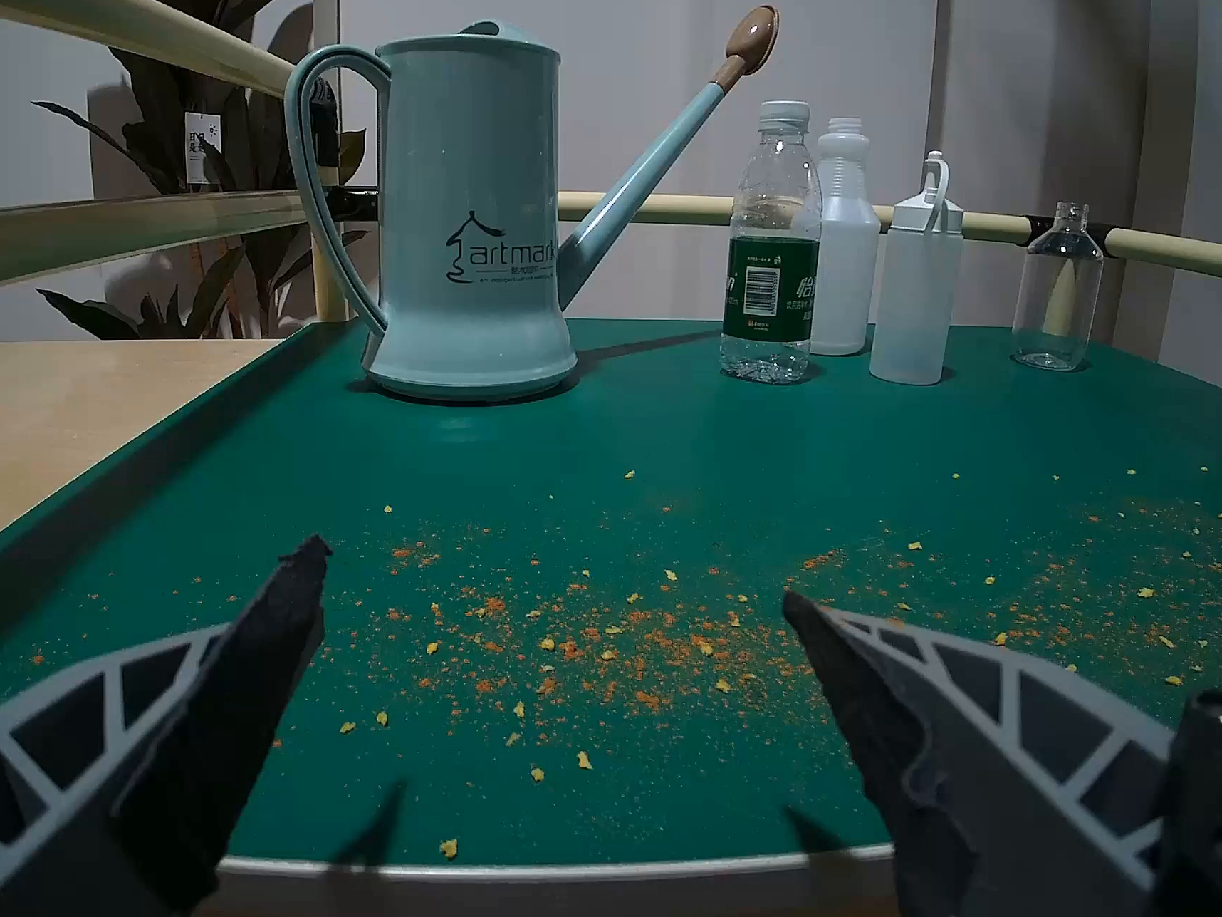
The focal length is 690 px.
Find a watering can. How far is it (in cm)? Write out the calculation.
Position in the image: (478, 273)
Opposite edges: (529, 35), (548, 387)
Size in pixels = √((548 − 529)² + (387 − 35)²) = 353 px
Real size ≈ 20.2 cm
Distance = focal length × real size ÷ size in pixels = 690 × 20.2 ÷ 353 = 39.5 cm
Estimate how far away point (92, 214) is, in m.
0.269
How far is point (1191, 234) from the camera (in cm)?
158.3
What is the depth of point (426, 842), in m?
0.133
